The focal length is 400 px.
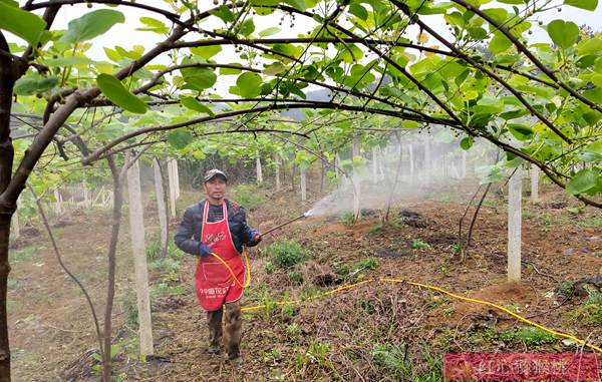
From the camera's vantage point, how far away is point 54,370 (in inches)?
149

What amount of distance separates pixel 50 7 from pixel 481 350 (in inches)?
126

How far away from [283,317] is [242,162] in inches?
607

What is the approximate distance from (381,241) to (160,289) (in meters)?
3.47

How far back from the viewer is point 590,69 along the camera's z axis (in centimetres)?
99

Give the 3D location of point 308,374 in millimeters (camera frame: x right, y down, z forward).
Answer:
(61, 1500, 3266)

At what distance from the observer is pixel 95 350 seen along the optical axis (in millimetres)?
3877

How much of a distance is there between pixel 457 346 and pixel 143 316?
2641 mm

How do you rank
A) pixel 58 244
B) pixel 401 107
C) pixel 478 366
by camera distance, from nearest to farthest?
pixel 401 107, pixel 478 366, pixel 58 244

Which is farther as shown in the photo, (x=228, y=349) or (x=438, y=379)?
(x=228, y=349)

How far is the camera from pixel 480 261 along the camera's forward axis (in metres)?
4.81

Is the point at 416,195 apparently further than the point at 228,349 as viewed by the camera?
Yes

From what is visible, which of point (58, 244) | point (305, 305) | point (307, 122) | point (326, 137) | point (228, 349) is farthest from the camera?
point (58, 244)

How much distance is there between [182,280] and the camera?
6375 millimetres

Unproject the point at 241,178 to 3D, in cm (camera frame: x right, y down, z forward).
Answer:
(-285, -58, 1911)

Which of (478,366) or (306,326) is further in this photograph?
(306,326)

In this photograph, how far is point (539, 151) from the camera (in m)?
1.13

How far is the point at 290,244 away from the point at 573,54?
603cm

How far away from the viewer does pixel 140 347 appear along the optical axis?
3744 millimetres

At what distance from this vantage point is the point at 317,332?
12.5ft

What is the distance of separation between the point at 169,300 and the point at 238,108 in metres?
4.53

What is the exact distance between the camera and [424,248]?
5668 mm

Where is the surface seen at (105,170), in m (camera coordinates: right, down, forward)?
(-4.32, -0.44, 8.84)
